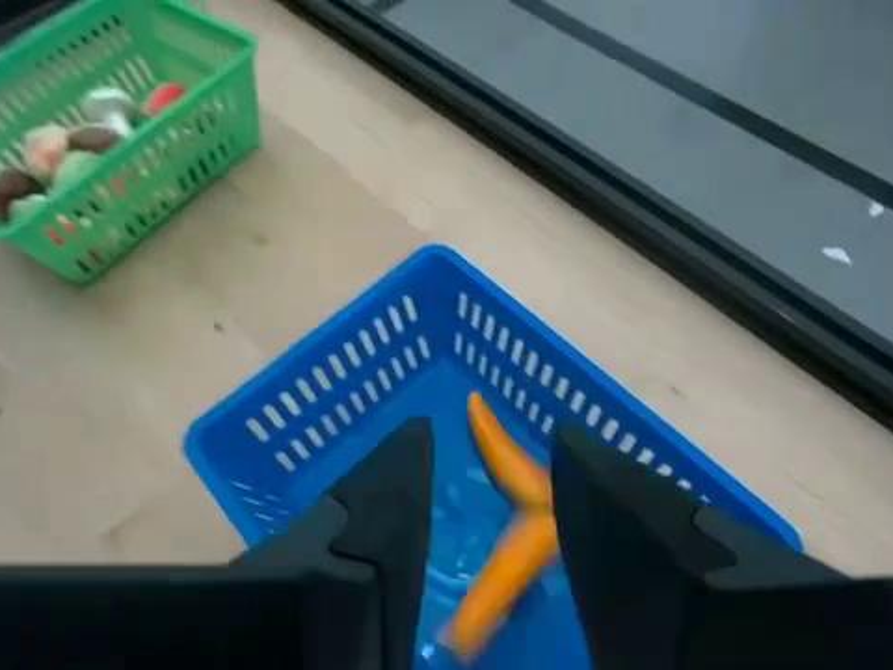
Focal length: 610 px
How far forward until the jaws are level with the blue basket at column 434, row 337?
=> approximately 0.134 metres
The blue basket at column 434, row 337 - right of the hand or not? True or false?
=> false
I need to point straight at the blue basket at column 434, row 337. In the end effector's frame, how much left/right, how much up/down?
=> left: 0.012 metres; down: 0.031 metres
